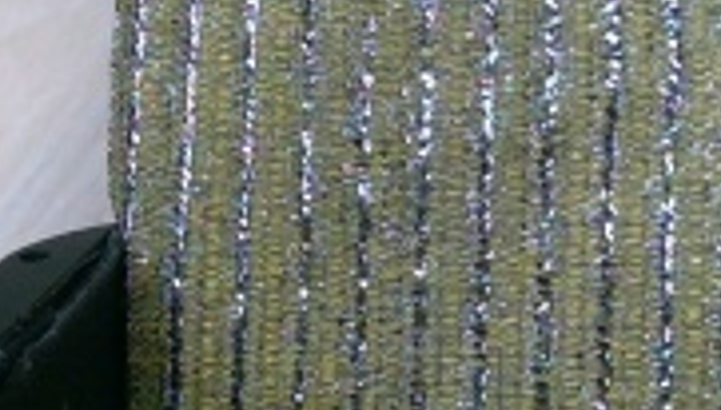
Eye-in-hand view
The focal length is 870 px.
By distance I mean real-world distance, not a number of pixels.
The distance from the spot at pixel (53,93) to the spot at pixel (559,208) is 9 cm.
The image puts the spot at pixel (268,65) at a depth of 9 cm.
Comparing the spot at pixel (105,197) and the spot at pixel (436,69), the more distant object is the spot at pixel (105,197).
